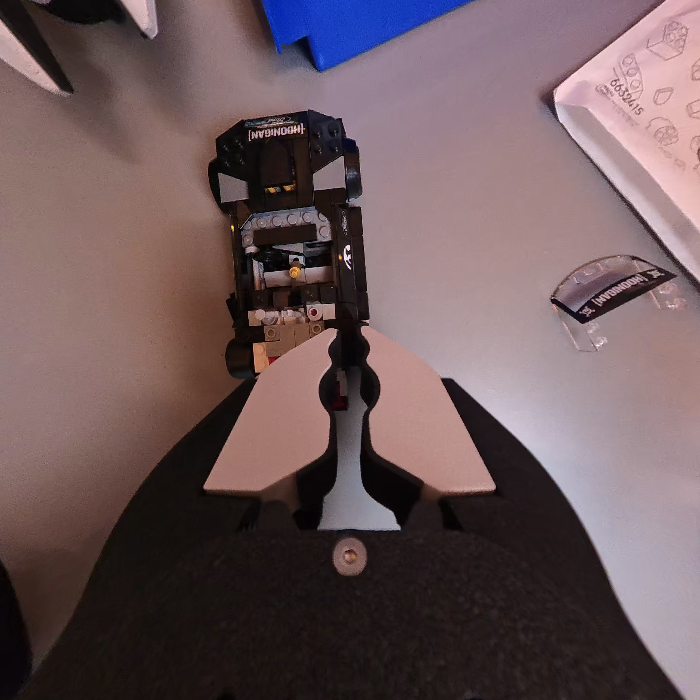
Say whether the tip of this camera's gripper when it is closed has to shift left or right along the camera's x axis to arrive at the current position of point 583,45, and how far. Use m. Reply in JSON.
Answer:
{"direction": "right", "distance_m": 0.126}

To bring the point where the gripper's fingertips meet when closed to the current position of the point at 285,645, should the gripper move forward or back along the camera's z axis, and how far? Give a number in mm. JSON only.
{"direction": "back", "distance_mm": 104}

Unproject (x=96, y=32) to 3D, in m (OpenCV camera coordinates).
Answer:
(-0.158, -0.199, 0.184)

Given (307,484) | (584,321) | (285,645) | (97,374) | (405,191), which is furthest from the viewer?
(97,374)

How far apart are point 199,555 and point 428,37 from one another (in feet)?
0.824

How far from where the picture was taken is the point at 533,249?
16.4 cm

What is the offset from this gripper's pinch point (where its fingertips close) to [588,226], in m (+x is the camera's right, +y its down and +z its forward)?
(0.131, -0.059, 0.017)

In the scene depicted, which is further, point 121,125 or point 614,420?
point 121,125

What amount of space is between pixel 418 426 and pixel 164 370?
173 millimetres

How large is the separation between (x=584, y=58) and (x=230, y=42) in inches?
7.93

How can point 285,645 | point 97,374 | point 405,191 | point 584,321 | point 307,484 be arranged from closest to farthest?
1. point 285,645
2. point 307,484
3. point 584,321
4. point 405,191
5. point 97,374

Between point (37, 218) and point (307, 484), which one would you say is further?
point (37, 218)

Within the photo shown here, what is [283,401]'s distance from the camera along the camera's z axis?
8.7 centimetres

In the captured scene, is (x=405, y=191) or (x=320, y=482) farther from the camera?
(x=405, y=191)

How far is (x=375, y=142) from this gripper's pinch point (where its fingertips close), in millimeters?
116

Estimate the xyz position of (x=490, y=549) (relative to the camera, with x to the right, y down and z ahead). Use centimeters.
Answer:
(2.4, 3.4, 5.0)

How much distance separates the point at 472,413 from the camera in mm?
83

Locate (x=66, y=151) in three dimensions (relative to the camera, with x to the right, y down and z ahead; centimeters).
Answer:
(-18.1, -12.7, 18.8)

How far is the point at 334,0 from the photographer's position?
0.134 m

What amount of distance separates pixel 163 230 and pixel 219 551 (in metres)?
0.196

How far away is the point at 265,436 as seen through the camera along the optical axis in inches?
2.98

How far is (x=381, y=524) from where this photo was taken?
0.176m

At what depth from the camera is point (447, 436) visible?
7.6 centimetres

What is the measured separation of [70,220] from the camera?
0.619ft

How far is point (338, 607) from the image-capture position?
1.72 inches

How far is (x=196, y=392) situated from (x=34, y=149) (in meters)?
0.189

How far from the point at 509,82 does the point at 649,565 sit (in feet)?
0.912
